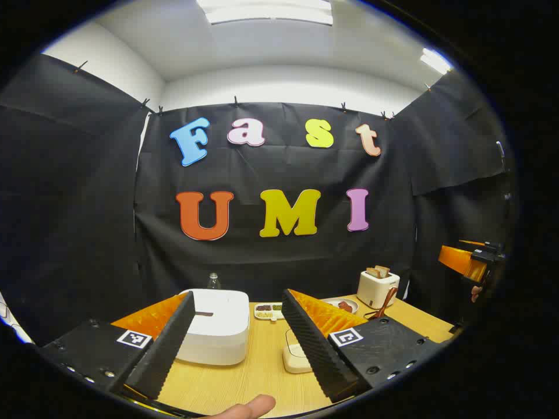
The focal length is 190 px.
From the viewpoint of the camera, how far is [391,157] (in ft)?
3.205

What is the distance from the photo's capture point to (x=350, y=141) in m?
1.026

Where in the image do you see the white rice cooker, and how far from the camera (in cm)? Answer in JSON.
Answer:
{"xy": [215, 331], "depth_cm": 27.9}

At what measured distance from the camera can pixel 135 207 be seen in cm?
78.8

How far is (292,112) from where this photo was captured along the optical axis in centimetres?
100.0

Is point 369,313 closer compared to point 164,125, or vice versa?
point 369,313

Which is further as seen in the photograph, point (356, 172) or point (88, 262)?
point (356, 172)

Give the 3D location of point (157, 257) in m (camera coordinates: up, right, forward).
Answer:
(-0.300, -0.648, 0.817)

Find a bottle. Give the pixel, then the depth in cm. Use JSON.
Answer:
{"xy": [214, 281], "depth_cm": 58.4}

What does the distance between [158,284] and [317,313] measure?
106.7cm

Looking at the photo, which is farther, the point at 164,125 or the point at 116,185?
the point at 164,125

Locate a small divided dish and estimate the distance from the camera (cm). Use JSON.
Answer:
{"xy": [269, 311], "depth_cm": 66.7}

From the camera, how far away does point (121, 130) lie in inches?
25.13

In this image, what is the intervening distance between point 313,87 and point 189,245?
6.228 ft

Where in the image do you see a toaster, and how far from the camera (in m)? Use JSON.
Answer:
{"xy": [377, 286], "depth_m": 0.611}

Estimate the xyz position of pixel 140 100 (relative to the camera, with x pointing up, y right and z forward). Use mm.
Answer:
(878, -886, 785)

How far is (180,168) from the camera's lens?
34.91 inches

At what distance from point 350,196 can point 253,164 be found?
0.584 meters

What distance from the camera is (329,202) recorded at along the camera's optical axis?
1010 millimetres

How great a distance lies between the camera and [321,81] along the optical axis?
149.0 cm

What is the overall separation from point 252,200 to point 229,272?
17.57 inches
